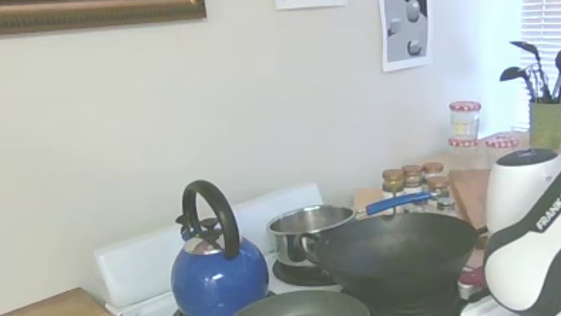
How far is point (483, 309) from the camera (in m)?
0.678
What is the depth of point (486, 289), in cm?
68.5
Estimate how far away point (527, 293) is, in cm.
53.1
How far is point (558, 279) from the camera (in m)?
0.510
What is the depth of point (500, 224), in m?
0.646
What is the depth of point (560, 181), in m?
0.485
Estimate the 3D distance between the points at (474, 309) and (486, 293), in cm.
2.4
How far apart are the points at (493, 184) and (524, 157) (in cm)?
4.5
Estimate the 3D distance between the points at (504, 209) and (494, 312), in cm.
13.2
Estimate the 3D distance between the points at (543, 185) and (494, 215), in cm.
6.6
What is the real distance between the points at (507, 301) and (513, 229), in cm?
7.2
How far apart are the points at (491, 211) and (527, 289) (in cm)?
14.6
